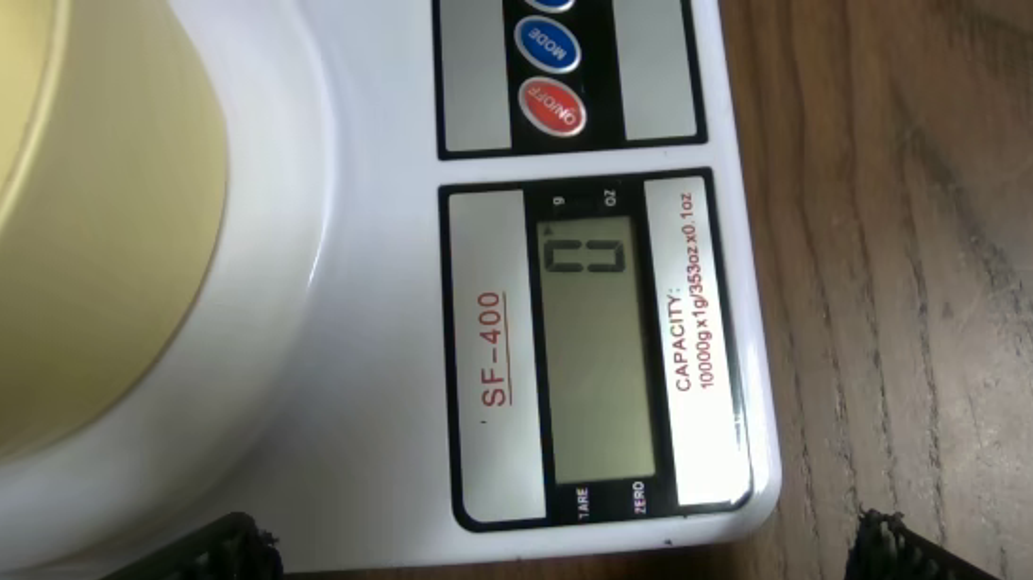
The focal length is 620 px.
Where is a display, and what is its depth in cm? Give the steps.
Location: (586, 246)
Opposite edges: (584, 220), (605, 478)
Size in the image = sqrt((605 - 584)**2 + (478 - 220)**2) = 259 px
Physical size ~ 5.1 cm
Depth = focal length * physical size / size in the image = 620 * 5.1 / 259 = 12.2 cm
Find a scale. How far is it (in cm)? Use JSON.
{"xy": [469, 352], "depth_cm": 12.0}
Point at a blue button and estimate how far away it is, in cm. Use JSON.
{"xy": [548, 44], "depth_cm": 13.4}
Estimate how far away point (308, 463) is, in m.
0.118
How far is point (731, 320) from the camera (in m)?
0.121
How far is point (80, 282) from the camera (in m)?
0.081
